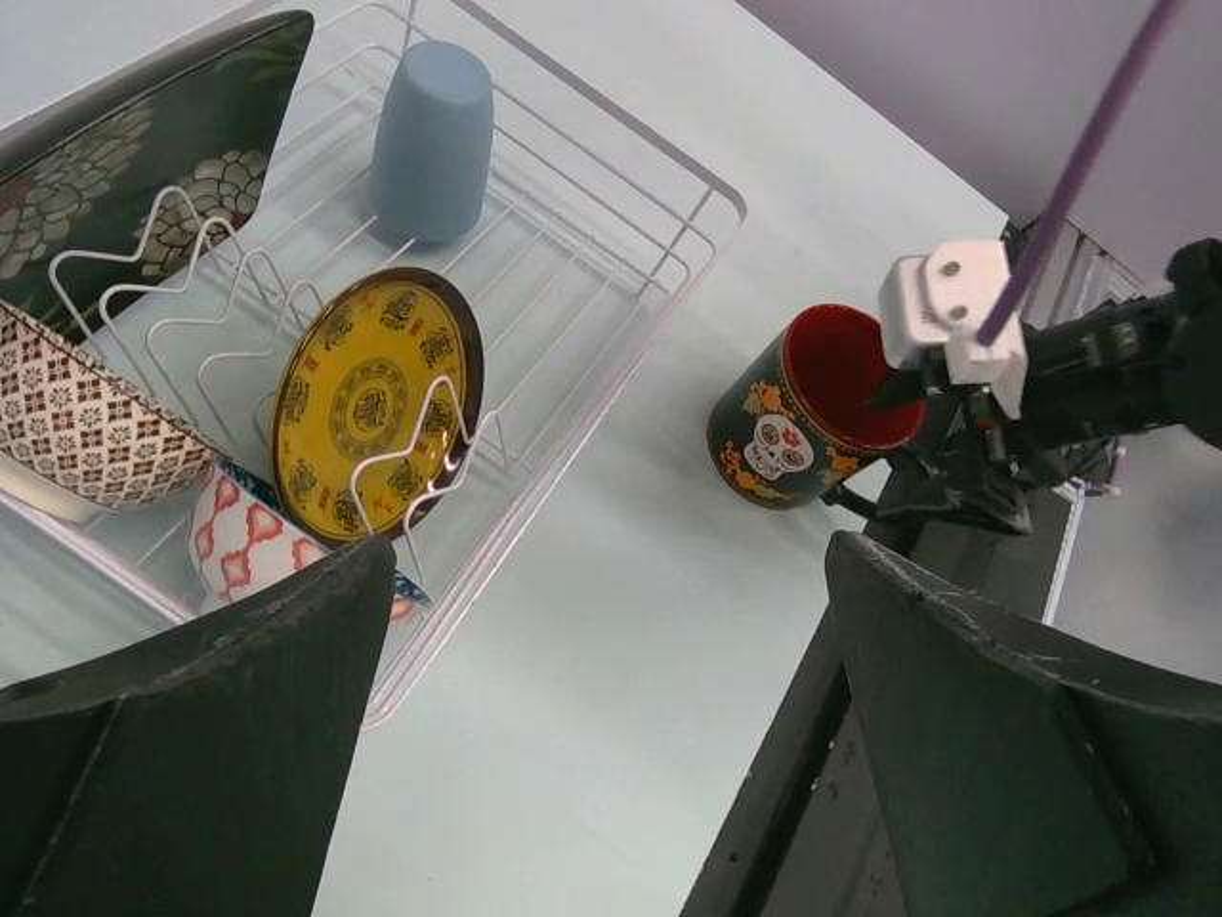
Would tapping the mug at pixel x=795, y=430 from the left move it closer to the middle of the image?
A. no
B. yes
A.
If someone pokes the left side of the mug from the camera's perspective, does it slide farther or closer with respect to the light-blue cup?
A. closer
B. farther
B.
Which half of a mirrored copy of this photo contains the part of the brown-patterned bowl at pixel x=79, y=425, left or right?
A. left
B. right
B.
